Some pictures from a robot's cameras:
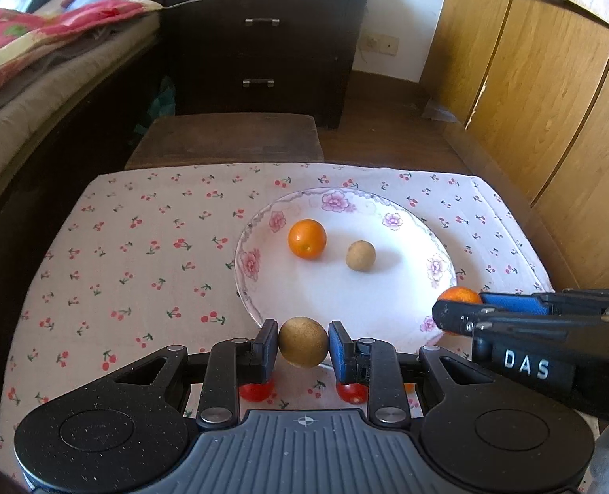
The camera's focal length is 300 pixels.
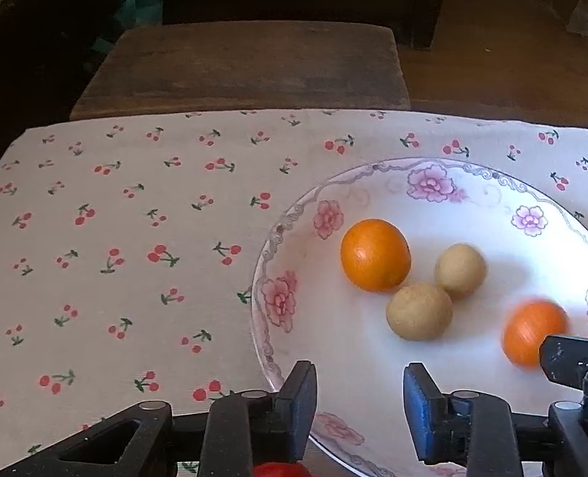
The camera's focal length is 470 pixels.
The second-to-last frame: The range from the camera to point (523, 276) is 28 cm.
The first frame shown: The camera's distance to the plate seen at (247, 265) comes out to 23 cm.
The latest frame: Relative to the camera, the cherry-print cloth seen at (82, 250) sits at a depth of 26 cm.
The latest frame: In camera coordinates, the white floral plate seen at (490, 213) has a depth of 25 cm.
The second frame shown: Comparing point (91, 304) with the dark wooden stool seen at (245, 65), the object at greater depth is the dark wooden stool seen at (245, 65).
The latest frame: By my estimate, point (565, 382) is 15 cm from the camera.
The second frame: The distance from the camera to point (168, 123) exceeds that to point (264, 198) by 4 cm.
